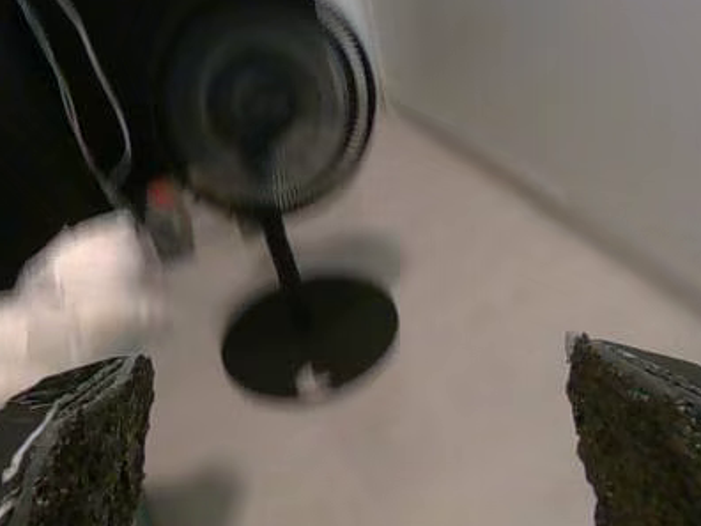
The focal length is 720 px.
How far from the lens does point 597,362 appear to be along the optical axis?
3.93 inches

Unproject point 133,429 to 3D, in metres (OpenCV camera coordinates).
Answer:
(-0.031, 0.023, 0.099)

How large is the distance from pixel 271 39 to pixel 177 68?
0.406 feet

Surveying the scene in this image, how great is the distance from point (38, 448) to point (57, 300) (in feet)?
2.511

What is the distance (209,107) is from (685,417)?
91.7 cm

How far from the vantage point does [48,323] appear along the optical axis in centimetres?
74.5

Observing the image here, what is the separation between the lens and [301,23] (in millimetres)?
918

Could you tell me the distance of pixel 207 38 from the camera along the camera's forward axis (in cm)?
90.3

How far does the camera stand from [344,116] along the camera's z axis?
0.980 m

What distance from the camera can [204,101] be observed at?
0.938 metres

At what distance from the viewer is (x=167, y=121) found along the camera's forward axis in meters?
0.936

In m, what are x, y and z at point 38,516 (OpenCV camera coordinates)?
(-0.029, 0.024, 0.065)

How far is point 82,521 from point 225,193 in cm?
94.1

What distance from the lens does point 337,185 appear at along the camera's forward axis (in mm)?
1028

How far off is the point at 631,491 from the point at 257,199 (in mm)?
943

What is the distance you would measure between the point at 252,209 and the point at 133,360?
0.928 metres

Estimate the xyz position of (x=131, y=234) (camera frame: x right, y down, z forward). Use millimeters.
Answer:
(-253, -33, 817)

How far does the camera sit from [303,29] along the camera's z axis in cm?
92.1
